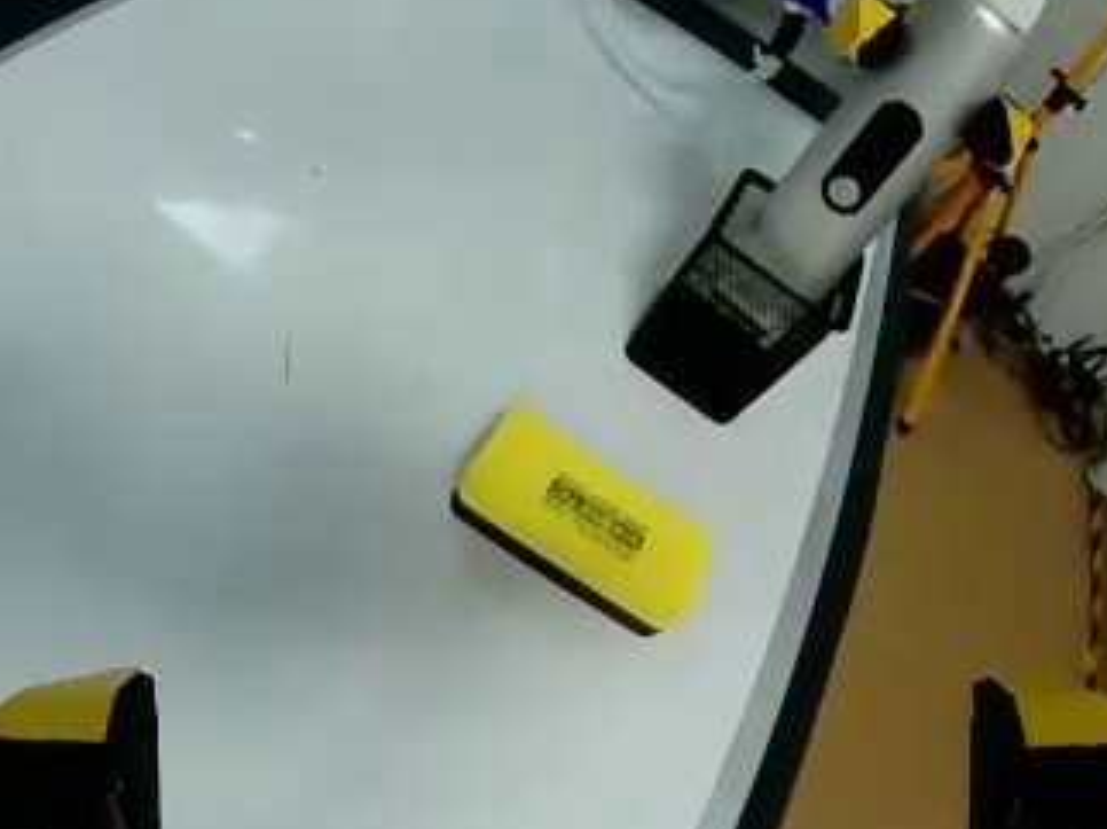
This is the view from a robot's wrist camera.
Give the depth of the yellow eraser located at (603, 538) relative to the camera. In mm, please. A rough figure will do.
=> 292
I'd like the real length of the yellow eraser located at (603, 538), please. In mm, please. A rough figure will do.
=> 109
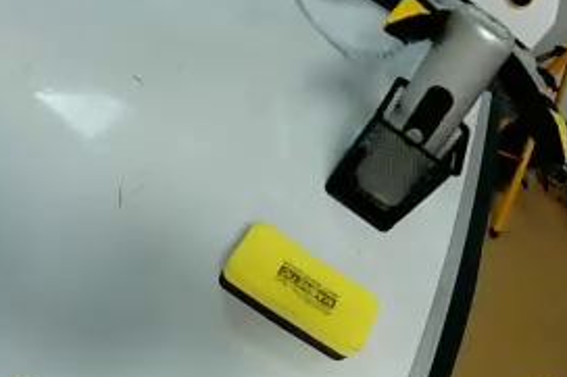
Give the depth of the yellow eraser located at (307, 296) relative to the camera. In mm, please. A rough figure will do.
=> 293
